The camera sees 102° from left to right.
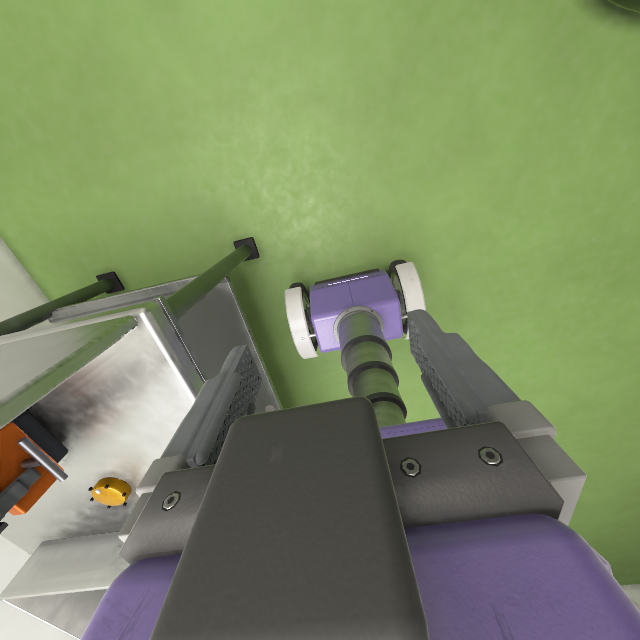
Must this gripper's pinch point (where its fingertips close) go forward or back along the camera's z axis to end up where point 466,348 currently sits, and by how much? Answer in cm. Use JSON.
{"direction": "back", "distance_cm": 5.1}

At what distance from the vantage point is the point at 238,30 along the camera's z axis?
35.45 inches

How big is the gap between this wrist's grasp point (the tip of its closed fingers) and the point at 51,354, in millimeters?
428

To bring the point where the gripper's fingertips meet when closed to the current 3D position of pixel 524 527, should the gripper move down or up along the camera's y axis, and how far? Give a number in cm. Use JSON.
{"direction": "down", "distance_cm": 2.0}

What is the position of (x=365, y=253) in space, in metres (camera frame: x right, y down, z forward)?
(0.220, -0.321, 1.247)

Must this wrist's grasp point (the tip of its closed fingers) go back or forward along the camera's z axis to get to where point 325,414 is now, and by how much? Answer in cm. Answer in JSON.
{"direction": "back", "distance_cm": 10.6}

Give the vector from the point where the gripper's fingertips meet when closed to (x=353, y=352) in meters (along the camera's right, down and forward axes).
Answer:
(0.096, 0.081, 0.623)

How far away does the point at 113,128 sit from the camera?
102.7cm

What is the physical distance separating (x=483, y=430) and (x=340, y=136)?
1239mm

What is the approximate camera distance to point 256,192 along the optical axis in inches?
44.45

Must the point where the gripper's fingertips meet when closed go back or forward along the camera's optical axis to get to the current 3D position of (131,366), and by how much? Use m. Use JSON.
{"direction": "forward", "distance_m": 0.348}

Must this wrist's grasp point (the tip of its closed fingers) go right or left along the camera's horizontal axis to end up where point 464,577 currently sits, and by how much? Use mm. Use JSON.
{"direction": "right", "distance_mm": 18}

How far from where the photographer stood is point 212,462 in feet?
0.327

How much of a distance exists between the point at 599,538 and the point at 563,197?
332.9cm

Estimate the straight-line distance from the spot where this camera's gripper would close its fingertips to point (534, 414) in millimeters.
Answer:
101

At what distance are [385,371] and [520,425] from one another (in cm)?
64.3

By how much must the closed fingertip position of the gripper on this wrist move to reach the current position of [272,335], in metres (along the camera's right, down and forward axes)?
(-0.274, 0.071, 1.298)

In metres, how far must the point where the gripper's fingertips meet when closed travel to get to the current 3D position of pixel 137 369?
0.513

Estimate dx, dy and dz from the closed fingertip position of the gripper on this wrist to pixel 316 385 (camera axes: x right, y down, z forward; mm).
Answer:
(-28, 394, 1461)

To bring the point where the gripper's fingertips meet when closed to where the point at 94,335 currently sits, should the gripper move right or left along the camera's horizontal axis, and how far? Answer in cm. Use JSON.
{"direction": "left", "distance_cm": 34.6}
